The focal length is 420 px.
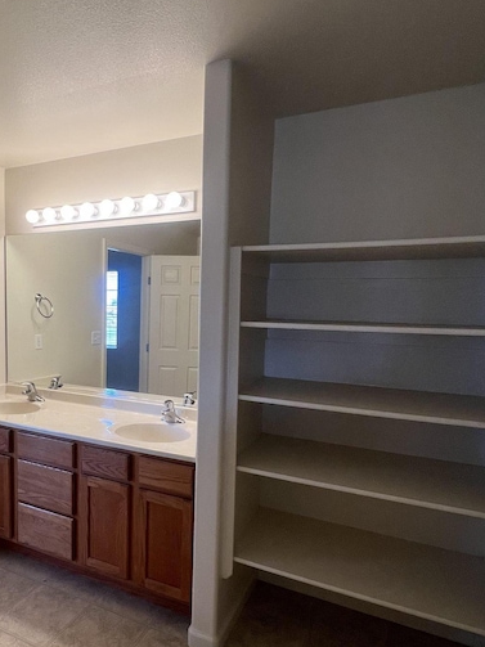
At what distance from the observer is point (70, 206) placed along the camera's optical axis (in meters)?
2.50

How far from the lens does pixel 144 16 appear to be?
1.37 meters

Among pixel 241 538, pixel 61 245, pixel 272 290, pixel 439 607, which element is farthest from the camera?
pixel 61 245

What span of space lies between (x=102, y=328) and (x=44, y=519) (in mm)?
1112

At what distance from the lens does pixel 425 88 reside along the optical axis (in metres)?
1.94

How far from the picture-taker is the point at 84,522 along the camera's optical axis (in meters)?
1.95

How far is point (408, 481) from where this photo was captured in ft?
5.48

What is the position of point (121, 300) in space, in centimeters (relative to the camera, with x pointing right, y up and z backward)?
(-74, 13, -240)

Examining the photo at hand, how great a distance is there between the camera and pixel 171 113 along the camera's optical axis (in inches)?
80.5

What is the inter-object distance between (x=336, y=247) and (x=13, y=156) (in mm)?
2139

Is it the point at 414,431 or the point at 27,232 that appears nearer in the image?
the point at 414,431

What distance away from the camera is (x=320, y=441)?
209 centimetres

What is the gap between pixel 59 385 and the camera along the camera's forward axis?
2.62 m

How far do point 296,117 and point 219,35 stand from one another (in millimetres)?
750

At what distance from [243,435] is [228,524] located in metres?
0.37

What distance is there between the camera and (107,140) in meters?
2.32

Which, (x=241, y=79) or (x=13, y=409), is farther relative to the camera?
(x=13, y=409)

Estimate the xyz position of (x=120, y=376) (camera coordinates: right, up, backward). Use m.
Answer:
(-0.76, -0.33, -2.45)

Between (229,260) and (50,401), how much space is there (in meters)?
1.70

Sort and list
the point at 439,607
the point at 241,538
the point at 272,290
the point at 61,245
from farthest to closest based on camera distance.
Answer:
the point at 61,245, the point at 272,290, the point at 241,538, the point at 439,607

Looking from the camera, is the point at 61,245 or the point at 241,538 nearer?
the point at 241,538

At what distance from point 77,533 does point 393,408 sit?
5.30 ft

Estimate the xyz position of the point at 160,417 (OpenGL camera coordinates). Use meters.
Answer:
(-0.49, -0.54, -2.32)
